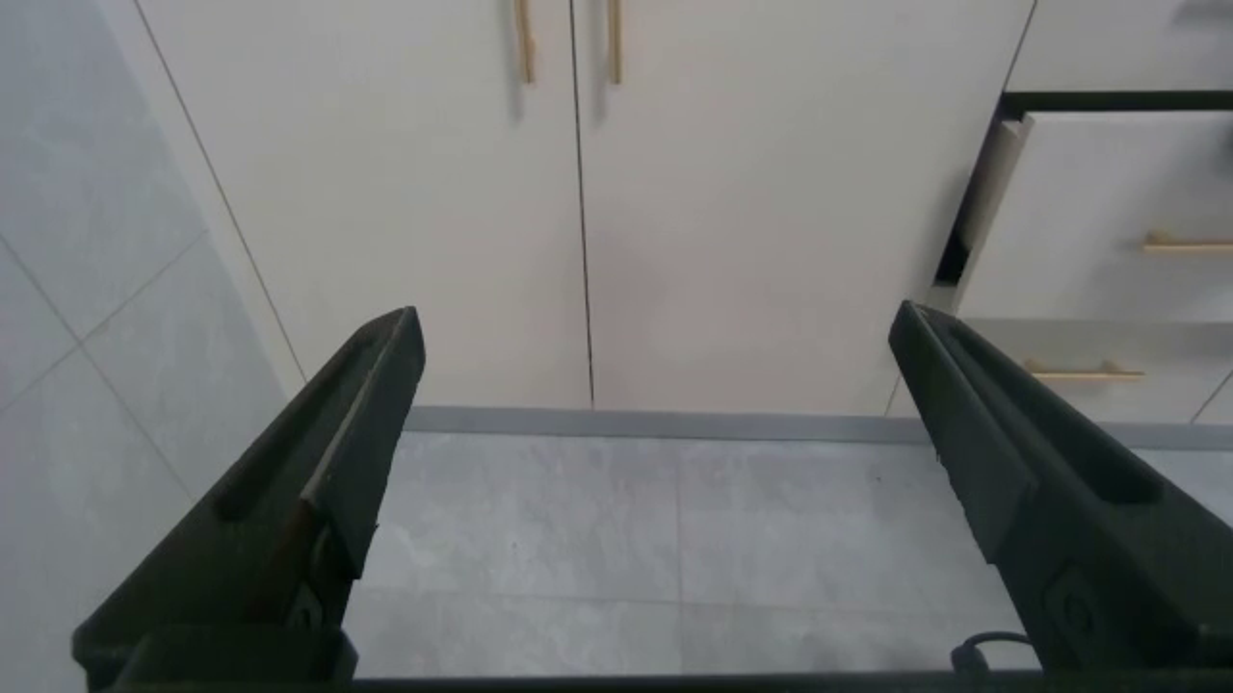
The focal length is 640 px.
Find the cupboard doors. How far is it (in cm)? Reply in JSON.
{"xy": [773, 193], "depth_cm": 65.1}
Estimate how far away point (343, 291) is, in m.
0.738
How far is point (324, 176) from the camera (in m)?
0.647
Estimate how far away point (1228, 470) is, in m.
0.915
